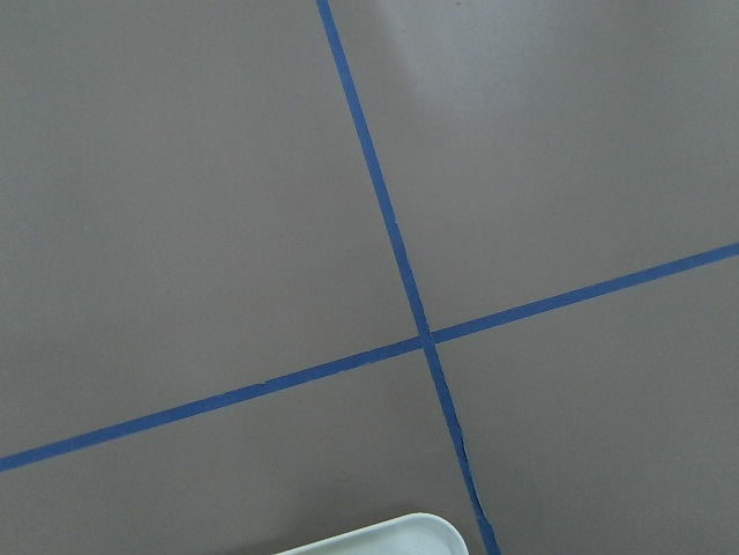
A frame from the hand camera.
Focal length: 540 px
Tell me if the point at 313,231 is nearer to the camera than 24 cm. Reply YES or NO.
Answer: NO
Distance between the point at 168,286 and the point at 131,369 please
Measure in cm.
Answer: 7.0 cm
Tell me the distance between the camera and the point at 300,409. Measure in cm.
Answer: 41.4 cm
